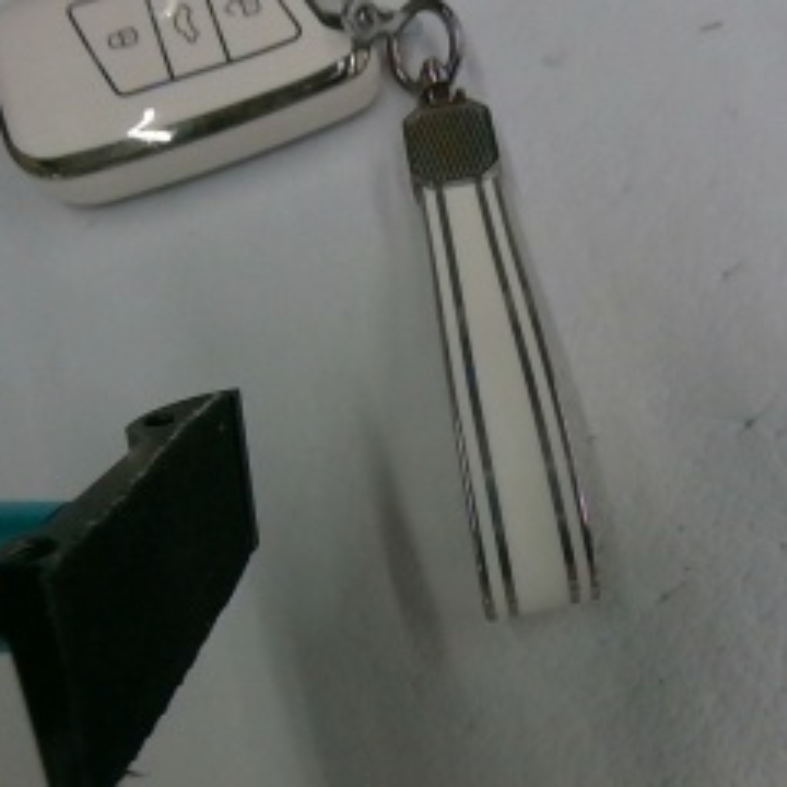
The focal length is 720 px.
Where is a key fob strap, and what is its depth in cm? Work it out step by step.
Position in the image: (500, 372)
Edges: (445, 344), (542, 328)
Size in the image = √((542 − 445)² + (344 − 328)²) = 98 px
True size ≈ 1.7 cm
Distance from the camera = focal length × true size / size in the image = 720 × 1.7 / 98 = 12.5 cm
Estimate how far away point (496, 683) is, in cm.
11.5
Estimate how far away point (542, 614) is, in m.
0.12
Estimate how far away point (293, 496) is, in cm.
12.2
